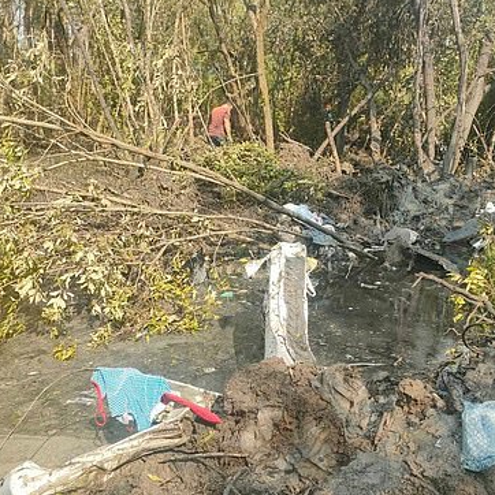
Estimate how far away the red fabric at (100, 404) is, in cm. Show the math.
Endpoints: (95, 382), (100, 426)
True size ≈ 27.0 cm
Apparent size = √((100 - 95)² + (426 - 382)²) = 44 px
Focal length ≈ 610 px
Distance from the camera = focal length × true size / apparent size = 610 × 27.0 / 44 = 374.3 cm
